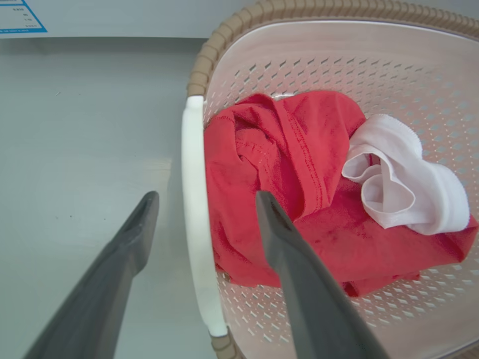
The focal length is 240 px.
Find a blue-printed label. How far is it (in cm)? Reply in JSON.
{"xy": [12, 18], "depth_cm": 20.0}
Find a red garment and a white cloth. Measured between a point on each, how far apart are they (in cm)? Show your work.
Red garment: pixel (276, 141), depth ~ 18.9 cm
White cloth: pixel (413, 193), depth ~ 19.4 cm
Gap across the image ~ 12.3 cm
Depth gap = 19.4 - 18.9 = 0.5 cm
Total distance = sqrt(gap across the image**2 + depth gap**2) = sqrt(12.3**2 + 0.5**2) = 12.3 cm
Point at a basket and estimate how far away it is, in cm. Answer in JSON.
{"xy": [422, 63], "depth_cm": 19.0}
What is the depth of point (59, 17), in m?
0.21
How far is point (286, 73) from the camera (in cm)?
19.4
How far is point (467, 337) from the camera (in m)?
0.16
